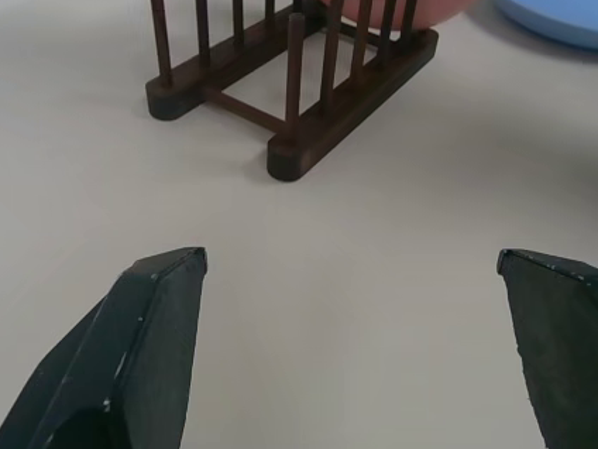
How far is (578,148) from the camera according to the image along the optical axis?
1.145 ft

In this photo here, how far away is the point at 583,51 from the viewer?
44.7cm

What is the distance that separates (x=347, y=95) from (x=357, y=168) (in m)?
0.053

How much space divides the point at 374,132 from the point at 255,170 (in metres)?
0.084

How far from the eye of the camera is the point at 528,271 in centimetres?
9.4

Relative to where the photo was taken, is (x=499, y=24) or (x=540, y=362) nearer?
(x=540, y=362)

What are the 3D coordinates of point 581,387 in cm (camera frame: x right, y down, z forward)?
(3.9, 2.2, 7.5)

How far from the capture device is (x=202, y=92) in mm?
353

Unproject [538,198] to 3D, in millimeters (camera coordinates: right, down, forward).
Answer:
(136, -15, 313)

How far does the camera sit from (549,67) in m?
0.425

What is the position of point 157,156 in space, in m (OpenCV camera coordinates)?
(-0.081, -0.039, 0.321)

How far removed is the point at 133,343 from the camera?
0.220 ft

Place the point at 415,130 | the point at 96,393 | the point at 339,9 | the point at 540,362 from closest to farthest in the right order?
the point at 96,393 → the point at 540,362 → the point at 339,9 → the point at 415,130

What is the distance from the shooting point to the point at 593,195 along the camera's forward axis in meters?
0.317

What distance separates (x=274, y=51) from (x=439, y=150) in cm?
14.8

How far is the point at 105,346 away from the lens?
6.7 cm

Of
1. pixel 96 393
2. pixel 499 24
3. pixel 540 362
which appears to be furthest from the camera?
pixel 499 24

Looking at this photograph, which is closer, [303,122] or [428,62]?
[303,122]

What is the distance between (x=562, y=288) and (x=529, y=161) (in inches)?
10.97

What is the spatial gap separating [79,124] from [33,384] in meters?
0.302

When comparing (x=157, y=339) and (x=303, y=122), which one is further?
(x=303, y=122)

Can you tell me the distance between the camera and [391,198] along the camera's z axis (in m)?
0.307

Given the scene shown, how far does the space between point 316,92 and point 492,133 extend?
119mm
